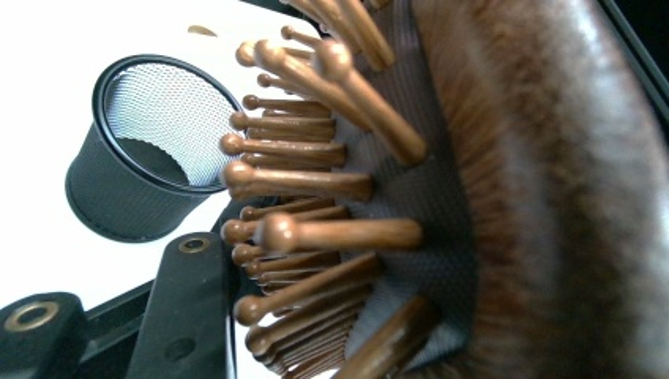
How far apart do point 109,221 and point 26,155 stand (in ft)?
0.222

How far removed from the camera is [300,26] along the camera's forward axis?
0.570 metres

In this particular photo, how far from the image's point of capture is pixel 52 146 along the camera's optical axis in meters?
0.231

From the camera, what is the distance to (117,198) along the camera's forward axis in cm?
19.9

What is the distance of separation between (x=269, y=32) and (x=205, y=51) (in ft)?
0.517

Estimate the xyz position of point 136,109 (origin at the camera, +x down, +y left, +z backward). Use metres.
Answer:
(-0.054, 0.135, -0.231)

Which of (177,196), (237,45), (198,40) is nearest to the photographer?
(177,196)

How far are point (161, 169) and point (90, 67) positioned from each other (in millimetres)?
102

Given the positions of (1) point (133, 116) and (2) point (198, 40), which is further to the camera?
(2) point (198, 40)

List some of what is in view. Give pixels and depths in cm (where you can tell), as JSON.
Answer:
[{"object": "cup", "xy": [127, 180], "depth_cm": 18.2}, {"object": "round-tipped wooden bristles", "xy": [316, 180]}]

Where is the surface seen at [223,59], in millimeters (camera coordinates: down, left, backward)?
(-145, 124, -381)

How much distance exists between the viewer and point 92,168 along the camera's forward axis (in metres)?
0.195

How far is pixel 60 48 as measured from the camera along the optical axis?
0.262 m

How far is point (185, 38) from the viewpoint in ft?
1.163

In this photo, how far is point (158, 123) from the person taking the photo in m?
0.251

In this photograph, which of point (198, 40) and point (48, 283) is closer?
point (48, 283)

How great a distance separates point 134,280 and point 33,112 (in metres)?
0.133

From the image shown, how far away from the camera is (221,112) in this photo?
0.230m
